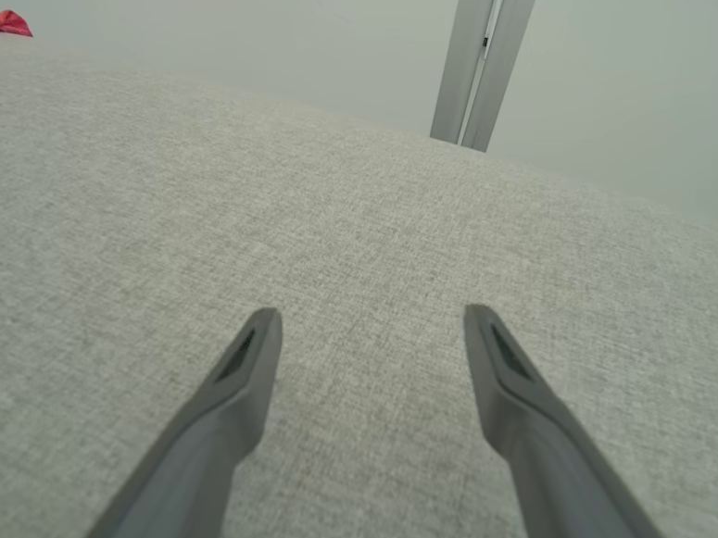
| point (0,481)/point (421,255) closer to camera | point (0,481) |
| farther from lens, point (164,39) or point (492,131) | point (164,39) |
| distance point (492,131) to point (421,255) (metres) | 0.456 |
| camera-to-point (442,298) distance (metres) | 0.145 |
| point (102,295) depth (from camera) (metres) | 0.128 |
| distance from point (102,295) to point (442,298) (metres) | 0.101 |
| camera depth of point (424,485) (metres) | 0.096 |
